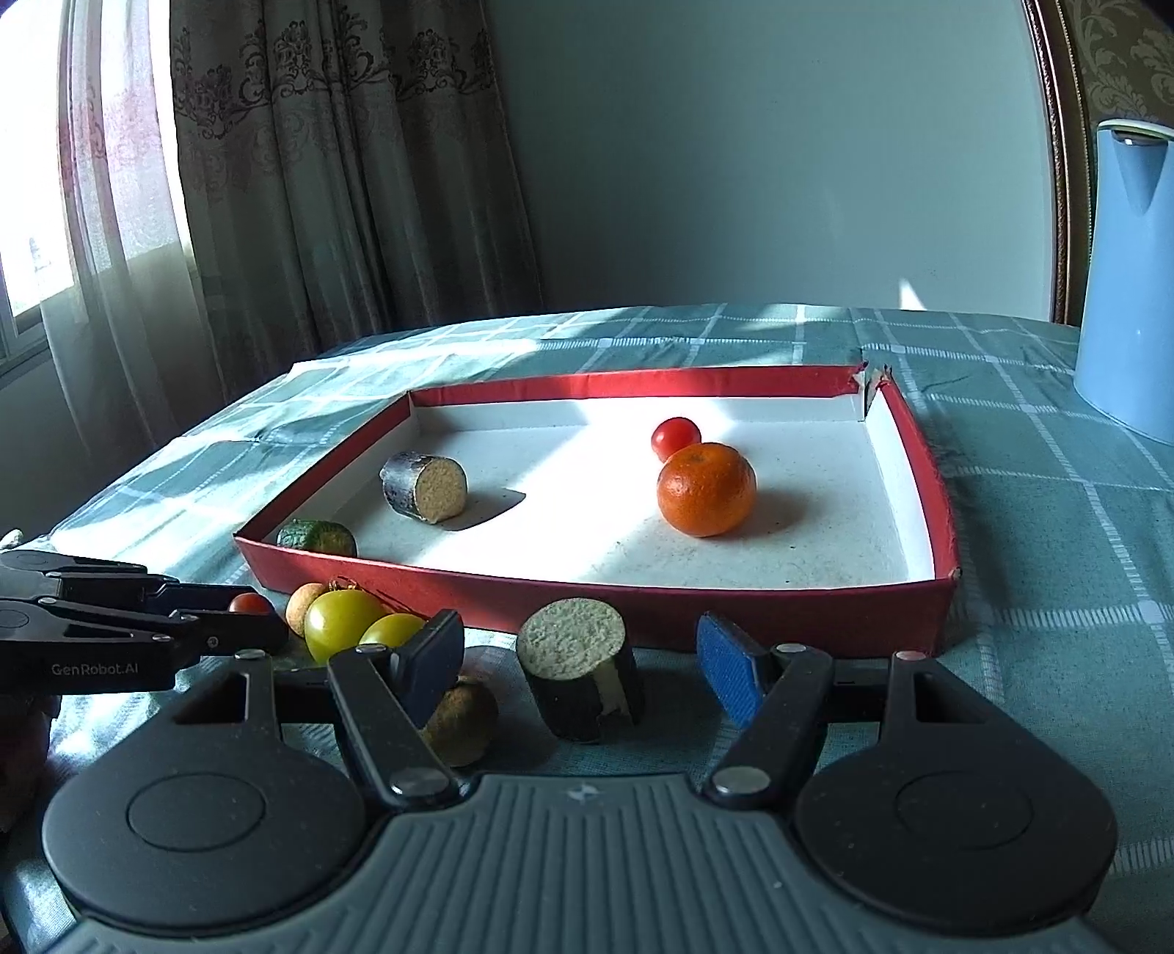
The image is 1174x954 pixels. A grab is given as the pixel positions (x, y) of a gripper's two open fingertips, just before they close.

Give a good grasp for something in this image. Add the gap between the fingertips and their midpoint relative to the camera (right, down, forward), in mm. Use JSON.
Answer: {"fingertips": [[635, 511], [779, 504]], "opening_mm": 65, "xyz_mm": [56, 8, 239]}

